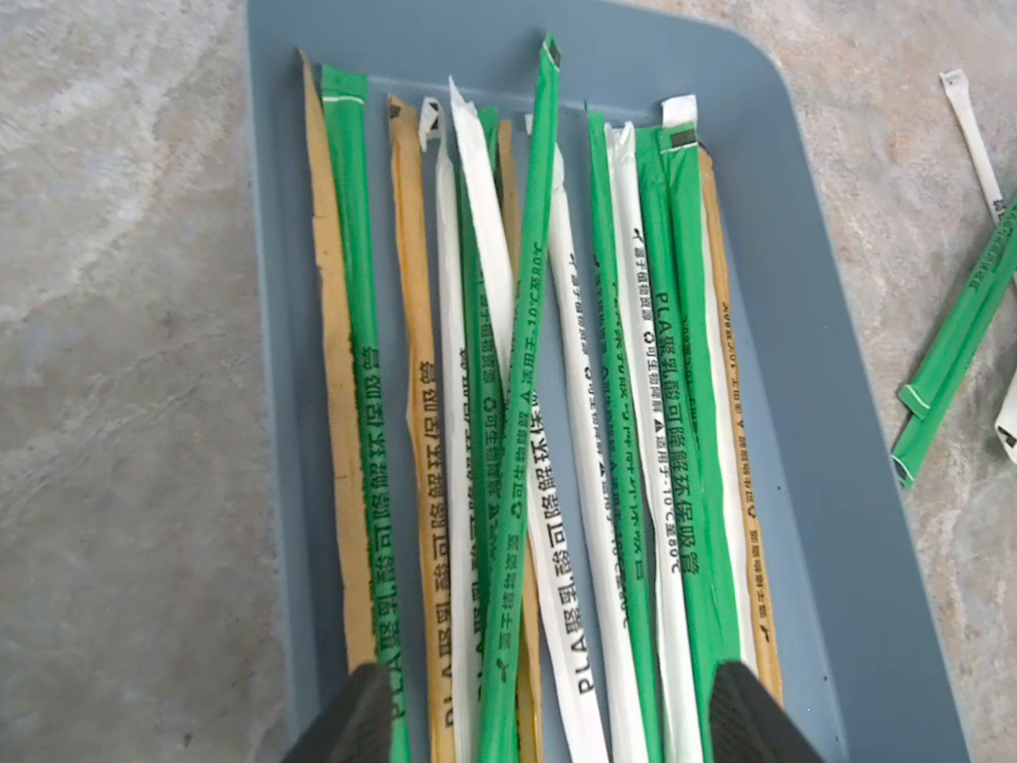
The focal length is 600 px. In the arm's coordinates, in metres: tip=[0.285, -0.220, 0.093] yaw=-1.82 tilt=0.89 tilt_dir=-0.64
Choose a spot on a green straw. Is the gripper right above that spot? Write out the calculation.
Green straw: pixel (344, 84)
Going straight down, the gripper lands at: (444, 639)
Error right in the picture ≈ -0.041 m
Error up in the picture ≈ 0.149 m
Picture right, in the arm's axes = (cos(yaw), sin(yaw)) = (cos(-1.82), sin(-1.82)) = (-0.247, -0.969)
Picture up, in the arm's axes = (-sin(yaw), cos(yaw)) = (0.969, -0.247)
Move = error right · picture right + error up · picture up = -0.041 · (-0.247, -0.969) + 0.149 · (0.969, -0.247) = (0.155, 0.003) m
Target = tip + move = (0.285, -0.220) + (0.155, 0.003) = (0.440, -0.217) m
Length of the move = √(0.155² + 0.003²) = 0.155 m
Lined up (within 0.02 m)? 0.155 ≥ 0.02, so no
